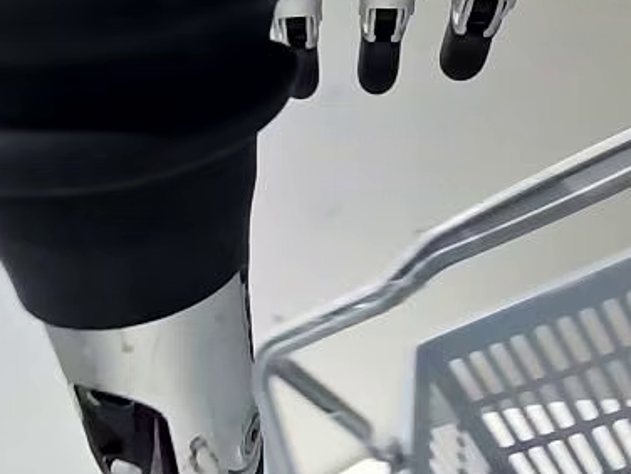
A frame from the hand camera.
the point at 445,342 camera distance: 33.0 cm
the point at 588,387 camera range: 33.5 cm
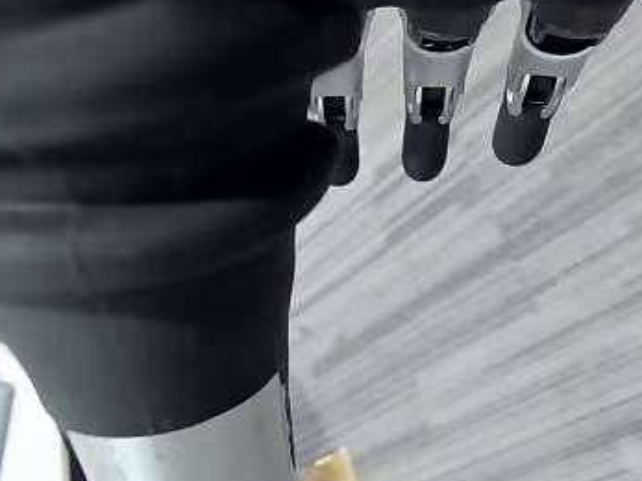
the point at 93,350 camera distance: 6.5 cm
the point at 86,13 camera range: 4.5 cm
